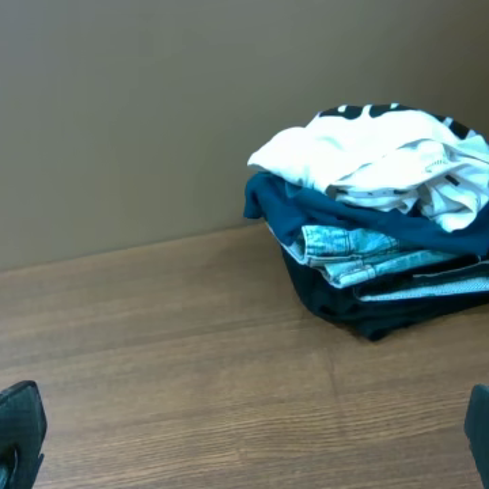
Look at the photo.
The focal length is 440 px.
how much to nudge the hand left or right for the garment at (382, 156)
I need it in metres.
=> Right: 0.106 m.
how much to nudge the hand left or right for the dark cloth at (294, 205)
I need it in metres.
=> Right: 0.025 m.
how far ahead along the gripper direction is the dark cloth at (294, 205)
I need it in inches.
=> 12.8 in.
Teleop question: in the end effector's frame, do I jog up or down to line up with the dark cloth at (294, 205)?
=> Down.
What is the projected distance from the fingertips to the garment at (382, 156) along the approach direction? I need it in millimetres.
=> 330 mm.
